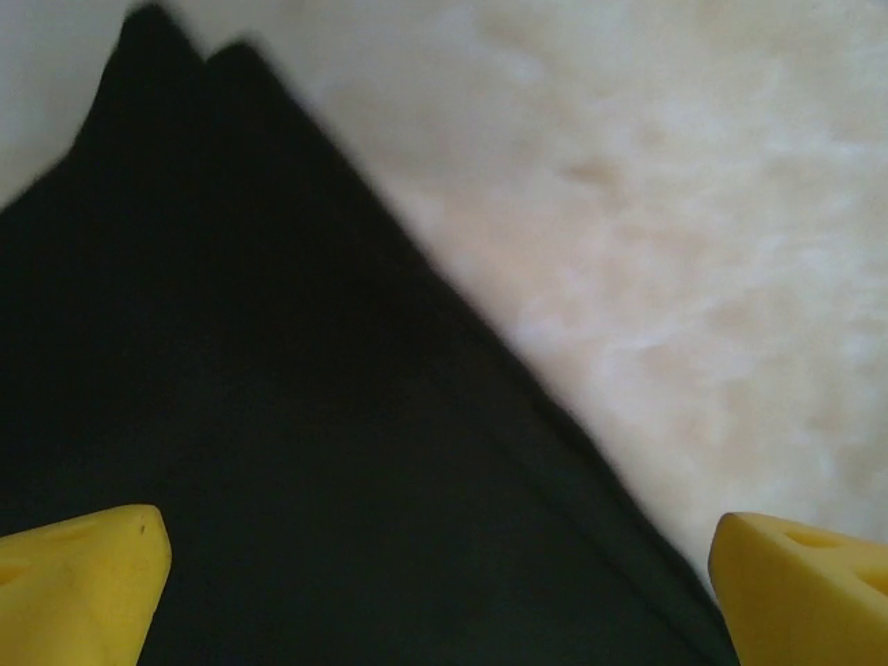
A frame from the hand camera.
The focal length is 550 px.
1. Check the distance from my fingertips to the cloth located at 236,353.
6.6 cm.
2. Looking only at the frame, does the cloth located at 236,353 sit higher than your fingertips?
Yes.
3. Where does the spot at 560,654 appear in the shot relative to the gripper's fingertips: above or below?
Below.
